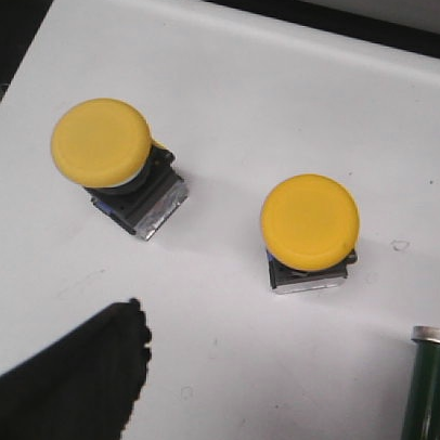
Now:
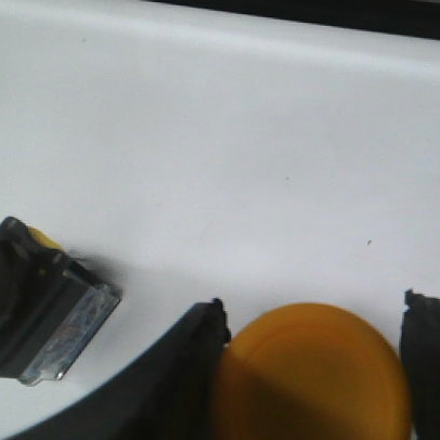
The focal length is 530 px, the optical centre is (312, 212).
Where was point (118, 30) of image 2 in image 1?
[189, 20]
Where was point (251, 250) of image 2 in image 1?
[274, 173]
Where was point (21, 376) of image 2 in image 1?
[134, 227]
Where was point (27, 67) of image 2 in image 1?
[124, 39]
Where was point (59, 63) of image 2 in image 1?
[146, 38]
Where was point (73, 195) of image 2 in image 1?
[156, 128]
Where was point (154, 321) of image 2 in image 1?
[209, 211]
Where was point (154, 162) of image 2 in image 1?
[211, 111]
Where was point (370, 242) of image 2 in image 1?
[350, 174]
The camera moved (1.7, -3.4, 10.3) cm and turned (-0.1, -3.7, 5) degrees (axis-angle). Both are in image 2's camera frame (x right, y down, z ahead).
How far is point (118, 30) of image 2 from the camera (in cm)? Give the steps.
In image 1: (189, 20)
Lens distortion: small
Corrected for the turn = (189, 20) rotated by (0.1, 3.7, -5) degrees = (208, 31)
Shift in x = 208 - 118 = 90 px
Pixels from centre = 208 - 312 = -104 px
Depth = (focal length * move right - pixels from centre * move ahead) / shift = (530 * 1.7 - (-104) * 10.3) / 90 = (901 - (-1071.2)) / 90 = 1972.2 / 90 = 21.9 cm
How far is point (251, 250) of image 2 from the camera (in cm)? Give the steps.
In image 1: (274, 173)
Lens distortion: small
Corrected for the turn = (274, 173) rotated by (0.1, 3.7, -5) degrees = (305, 174)
Shift in y = 174 - 250 = -76 px
Pixels from centre = 174 - 212 = -38 px
Depth = (focal length * move down - pixels from centre * move ahead) / shift = (530 * (-3.4) - (-38) * 10.3) / (-76) = (-1802 - (-391.4)) / (-76) = -1410.6 / (-76) = 18.6 cm
